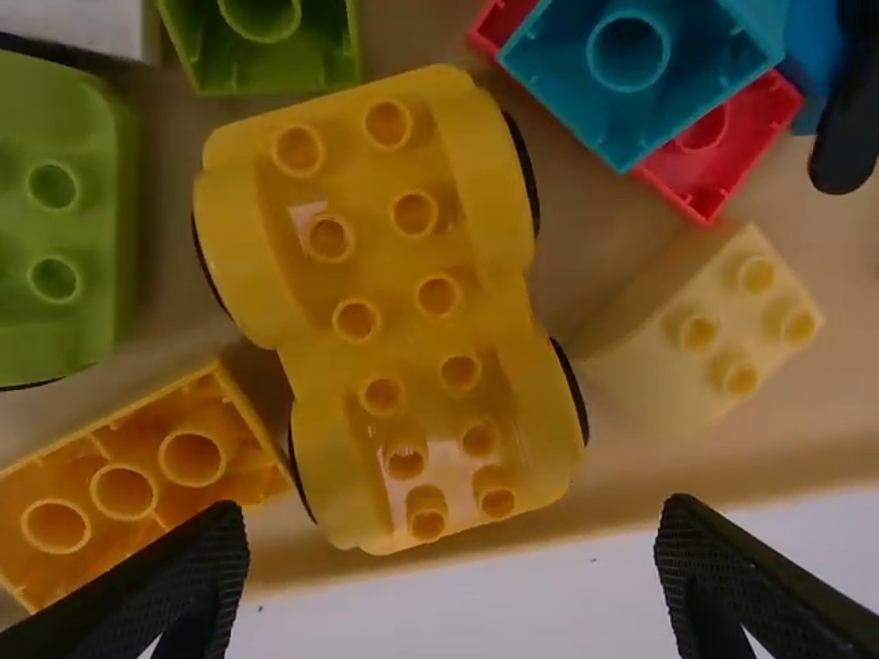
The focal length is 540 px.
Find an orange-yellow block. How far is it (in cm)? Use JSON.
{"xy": [364, 223], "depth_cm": 9.6}
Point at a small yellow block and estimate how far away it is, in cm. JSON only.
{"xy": [691, 339], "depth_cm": 11.7}
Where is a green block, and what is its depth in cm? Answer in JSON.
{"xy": [239, 47], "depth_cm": 10.0}
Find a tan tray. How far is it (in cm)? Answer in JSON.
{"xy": [806, 435], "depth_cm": 15.0}
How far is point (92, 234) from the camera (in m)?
0.100
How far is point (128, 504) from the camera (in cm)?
11.4
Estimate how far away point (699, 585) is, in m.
0.080
